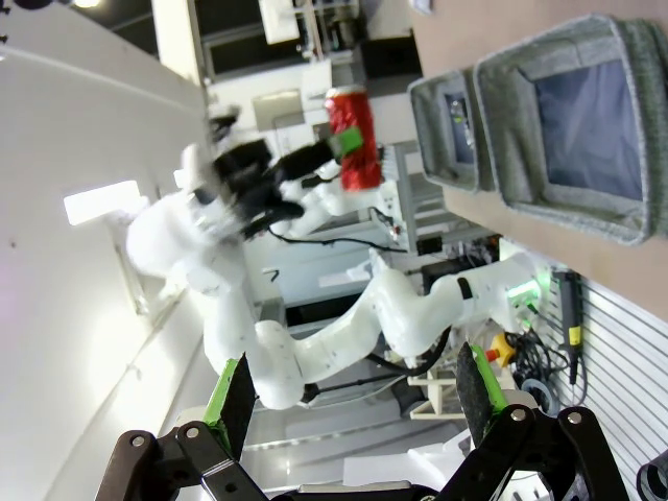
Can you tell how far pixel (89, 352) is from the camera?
1.79 meters, roughly.
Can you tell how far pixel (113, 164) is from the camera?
2.47 meters, roughly.
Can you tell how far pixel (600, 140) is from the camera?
0.37 meters, roughly.
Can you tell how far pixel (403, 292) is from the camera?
0.85 meters, roughly.
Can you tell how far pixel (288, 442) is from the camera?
3.95 meters, roughly.
